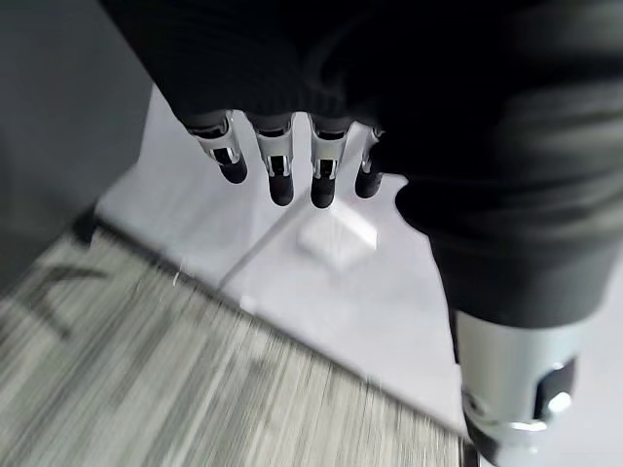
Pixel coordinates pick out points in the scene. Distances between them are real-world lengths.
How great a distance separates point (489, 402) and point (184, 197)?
540 millimetres

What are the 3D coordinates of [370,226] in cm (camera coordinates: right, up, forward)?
(7.4, 3.4, 43.1)

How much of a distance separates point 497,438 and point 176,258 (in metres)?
0.643

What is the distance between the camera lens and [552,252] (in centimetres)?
6.5

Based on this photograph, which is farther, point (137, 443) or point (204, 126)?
point (137, 443)

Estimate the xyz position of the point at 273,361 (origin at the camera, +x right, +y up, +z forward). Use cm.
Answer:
(-10.2, -25.2, 69.1)

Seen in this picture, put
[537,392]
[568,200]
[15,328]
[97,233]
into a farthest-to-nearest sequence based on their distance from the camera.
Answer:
1. [97,233]
2. [15,328]
3. [537,392]
4. [568,200]

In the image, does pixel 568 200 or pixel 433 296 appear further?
pixel 433 296

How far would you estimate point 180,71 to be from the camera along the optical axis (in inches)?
2.96

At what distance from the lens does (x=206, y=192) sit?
1.669 feet

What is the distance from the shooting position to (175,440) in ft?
1.730

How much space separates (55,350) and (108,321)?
7.9cm

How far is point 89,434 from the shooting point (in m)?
0.461

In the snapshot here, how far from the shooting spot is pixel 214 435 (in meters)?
0.566

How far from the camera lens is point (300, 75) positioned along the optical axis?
0.230 feet

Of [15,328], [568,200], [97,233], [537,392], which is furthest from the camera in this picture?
[97,233]

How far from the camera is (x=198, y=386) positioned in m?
0.578

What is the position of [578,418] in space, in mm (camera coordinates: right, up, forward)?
(551, -358, 642)

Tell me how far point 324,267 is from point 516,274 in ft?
1.588

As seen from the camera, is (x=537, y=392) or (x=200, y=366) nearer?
(x=537, y=392)

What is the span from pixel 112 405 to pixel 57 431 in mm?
71

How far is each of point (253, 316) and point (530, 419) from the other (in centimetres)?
64.3

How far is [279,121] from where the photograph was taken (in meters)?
0.097
